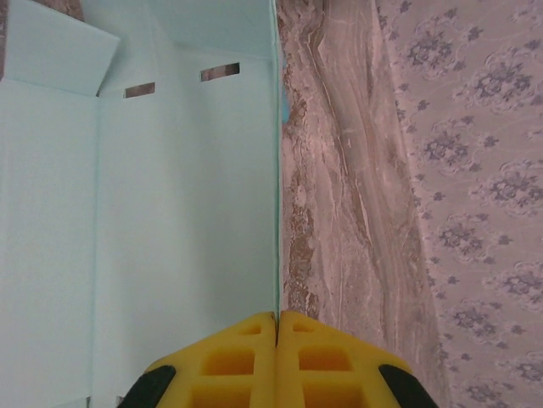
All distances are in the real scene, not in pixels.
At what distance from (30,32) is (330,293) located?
26.0 centimetres

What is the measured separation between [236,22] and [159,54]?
4.4cm

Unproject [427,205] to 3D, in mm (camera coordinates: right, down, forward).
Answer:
(202, 1, 432)

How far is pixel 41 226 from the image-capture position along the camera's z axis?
0.485 ft

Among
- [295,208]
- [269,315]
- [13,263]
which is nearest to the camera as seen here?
[269,315]

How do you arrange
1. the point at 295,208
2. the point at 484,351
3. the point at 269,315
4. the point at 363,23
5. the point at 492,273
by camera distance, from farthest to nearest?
the point at 484,351 → the point at 492,273 → the point at 363,23 → the point at 295,208 → the point at 269,315

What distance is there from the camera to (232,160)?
5.86 inches

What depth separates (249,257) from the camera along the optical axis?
0.475 ft

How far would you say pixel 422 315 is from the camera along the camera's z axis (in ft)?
1.321

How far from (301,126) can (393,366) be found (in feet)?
0.763

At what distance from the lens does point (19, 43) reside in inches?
5.52

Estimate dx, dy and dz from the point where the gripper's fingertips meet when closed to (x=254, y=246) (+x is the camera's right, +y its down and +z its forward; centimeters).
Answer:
(-0.9, -1.7, 5.1)

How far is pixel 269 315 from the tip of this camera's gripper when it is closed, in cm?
0.9

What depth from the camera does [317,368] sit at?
73 mm

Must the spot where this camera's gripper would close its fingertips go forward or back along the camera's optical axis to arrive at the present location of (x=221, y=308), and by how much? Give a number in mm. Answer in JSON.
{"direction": "forward", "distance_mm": 54}

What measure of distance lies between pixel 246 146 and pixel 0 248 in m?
0.111

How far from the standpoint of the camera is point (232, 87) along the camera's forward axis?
14.8cm

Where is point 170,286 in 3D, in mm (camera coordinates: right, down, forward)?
(-48, 39, 156)

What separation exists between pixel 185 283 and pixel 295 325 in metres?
0.086

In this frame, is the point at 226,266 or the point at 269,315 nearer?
the point at 269,315

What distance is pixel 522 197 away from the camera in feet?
1.175

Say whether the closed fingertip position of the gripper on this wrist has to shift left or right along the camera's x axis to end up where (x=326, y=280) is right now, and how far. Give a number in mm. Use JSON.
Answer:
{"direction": "right", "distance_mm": 45}

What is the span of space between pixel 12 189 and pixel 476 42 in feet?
1.380

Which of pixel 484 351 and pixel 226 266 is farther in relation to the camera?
pixel 484 351

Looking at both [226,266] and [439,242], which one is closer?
[226,266]

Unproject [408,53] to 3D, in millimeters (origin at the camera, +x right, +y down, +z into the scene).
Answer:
(164, -181, 396)

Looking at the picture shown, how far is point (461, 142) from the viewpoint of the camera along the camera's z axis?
384 mm
